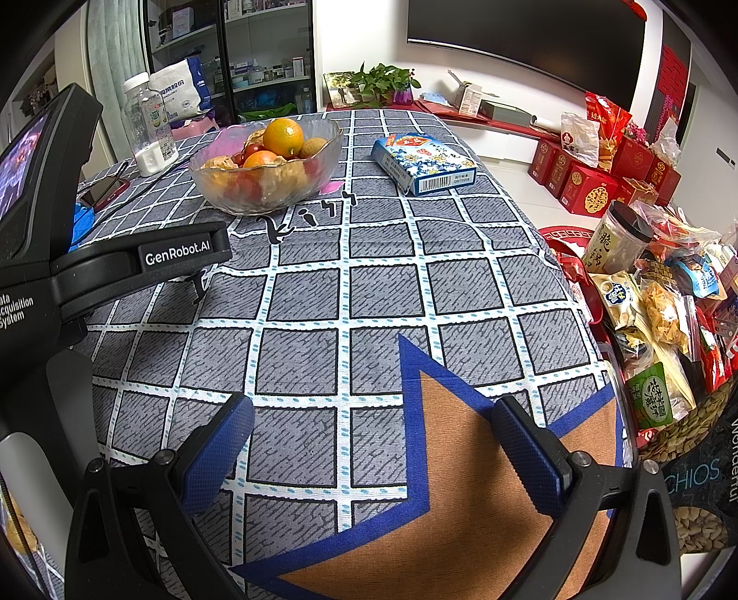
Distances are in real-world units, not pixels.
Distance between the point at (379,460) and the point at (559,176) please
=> about 174.9 centimetres
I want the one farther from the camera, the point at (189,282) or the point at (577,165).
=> the point at (577,165)
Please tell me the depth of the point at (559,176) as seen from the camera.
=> about 123.3 centimetres
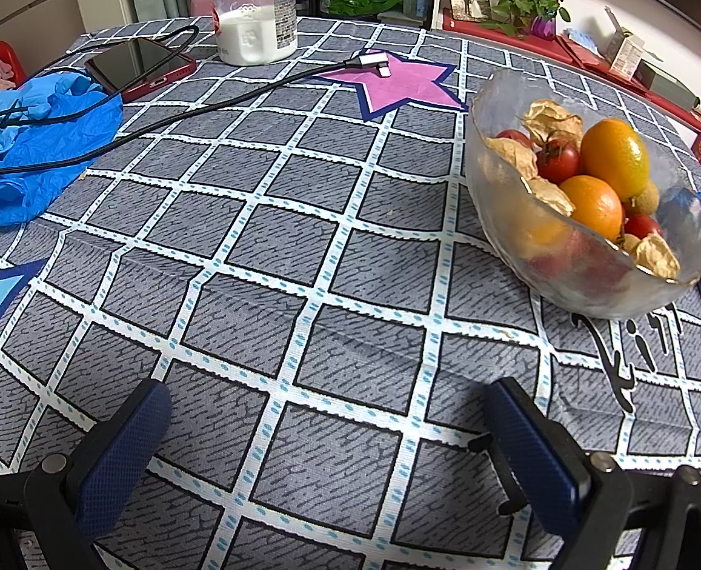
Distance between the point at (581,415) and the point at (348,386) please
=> about 8.8 centimetres
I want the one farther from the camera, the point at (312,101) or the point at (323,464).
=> the point at (312,101)
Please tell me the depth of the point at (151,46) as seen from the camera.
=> about 27.9 centimetres
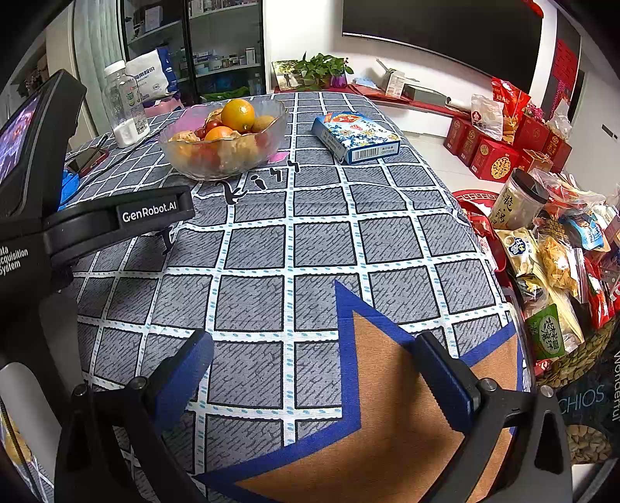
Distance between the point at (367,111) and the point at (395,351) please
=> about 31.8 centimetres
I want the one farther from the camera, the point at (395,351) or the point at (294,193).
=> the point at (294,193)
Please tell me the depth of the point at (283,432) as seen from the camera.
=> about 7.9 centimetres
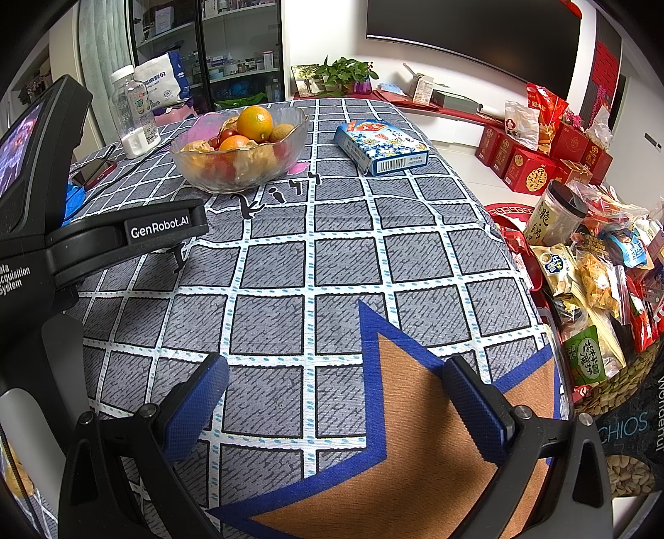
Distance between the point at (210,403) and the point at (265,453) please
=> about 3.1 centimetres
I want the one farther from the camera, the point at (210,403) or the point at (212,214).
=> the point at (212,214)
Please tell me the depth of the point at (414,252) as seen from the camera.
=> about 14.6 centimetres
